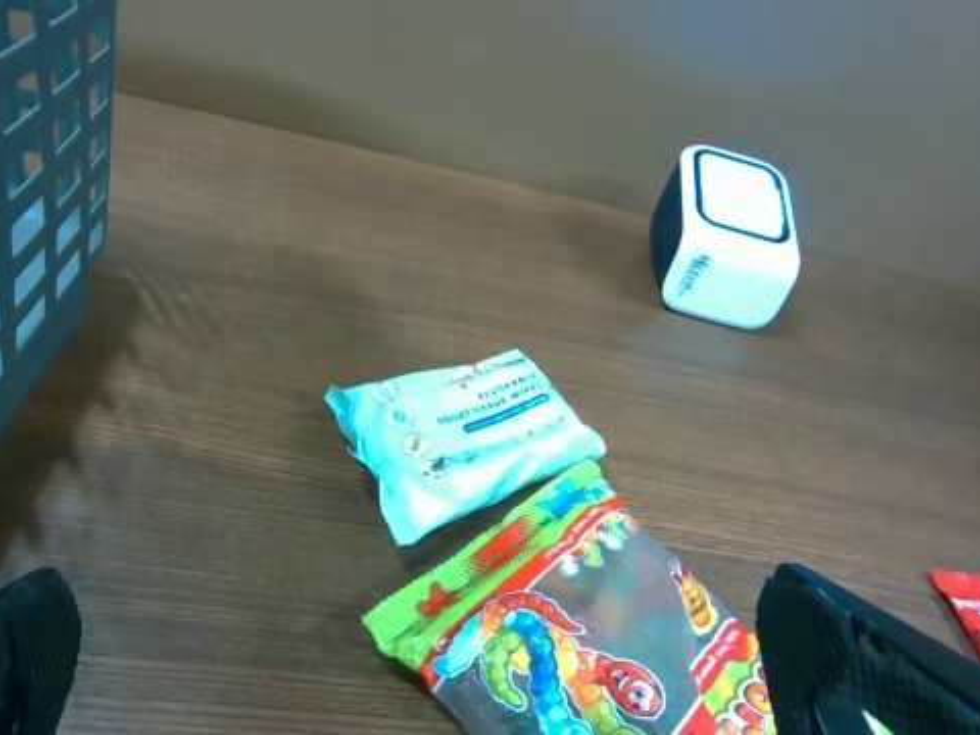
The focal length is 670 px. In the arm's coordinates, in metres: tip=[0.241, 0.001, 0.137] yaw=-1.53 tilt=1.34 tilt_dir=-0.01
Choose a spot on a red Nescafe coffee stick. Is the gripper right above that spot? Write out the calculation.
Red Nescafe coffee stick: at (972, 591)
Spot straight below the gripper: below the image
Gap right in the image ≈ 0.321 m
Gap up in the image ≈ 0.134 m
Image right, in the arm's axes = (cos(yaw), sin(yaw)) = (cos(-1.53), sin(-1.53)) = (0.041, -0.999)
Image up, in the arm's axes = (-sin(yaw), cos(yaw)) = (0.999, 0.041)
Move = gap right × image right + gap up × image up = 0.321 × (0.041, -0.999) + 0.134 × (0.999, 0.041) = (0.147, -0.315) m
Goal = tip + move = (0.241, 0.001) + (0.147, -0.315) = (0.388, -0.314) m
Distance to move = √(0.147² + (-0.315)²) = 0.348 m
Lined up (within 0.02 m)? 0.348 ≥ 0.02, so no
